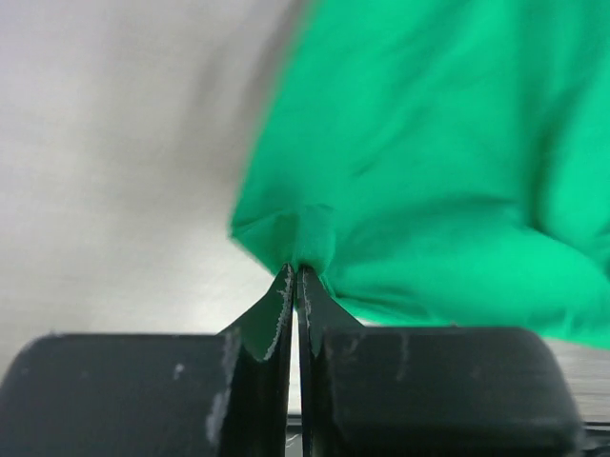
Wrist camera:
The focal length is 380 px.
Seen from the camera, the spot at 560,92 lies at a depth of 234 mm.
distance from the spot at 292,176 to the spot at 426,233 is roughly 98 mm
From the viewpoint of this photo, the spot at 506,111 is 237 mm away.
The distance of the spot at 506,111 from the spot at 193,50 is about 192 mm.
